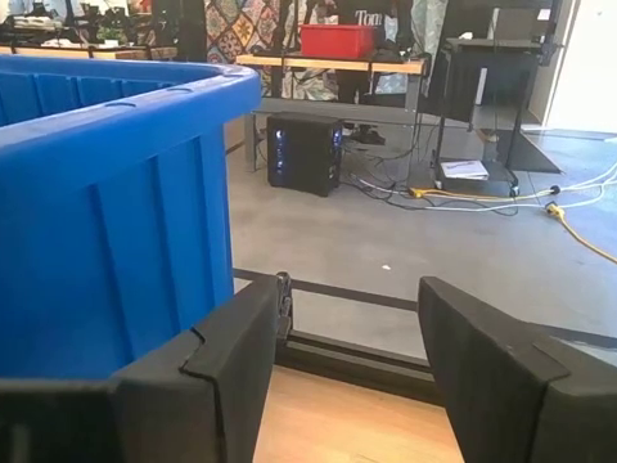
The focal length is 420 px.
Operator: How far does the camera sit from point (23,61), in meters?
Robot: 0.27 metres
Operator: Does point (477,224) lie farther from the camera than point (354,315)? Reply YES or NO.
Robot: YES
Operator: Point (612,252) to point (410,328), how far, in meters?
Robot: 1.37 metres
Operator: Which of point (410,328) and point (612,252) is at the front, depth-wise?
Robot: point (410,328)
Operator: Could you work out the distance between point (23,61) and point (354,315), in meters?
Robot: 1.56 metres
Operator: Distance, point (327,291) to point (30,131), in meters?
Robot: 1.78 metres
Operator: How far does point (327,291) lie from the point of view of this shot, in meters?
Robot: 1.85 metres
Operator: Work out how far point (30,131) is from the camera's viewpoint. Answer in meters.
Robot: 0.10 metres
